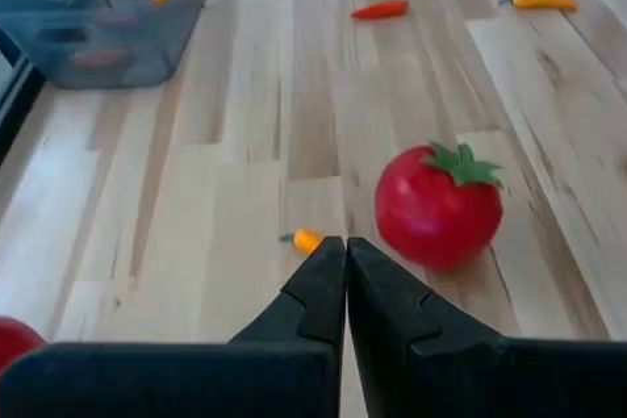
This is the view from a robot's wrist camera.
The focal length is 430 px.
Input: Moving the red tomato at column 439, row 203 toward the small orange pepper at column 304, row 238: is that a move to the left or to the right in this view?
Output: Left
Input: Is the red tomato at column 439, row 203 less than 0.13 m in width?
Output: Yes
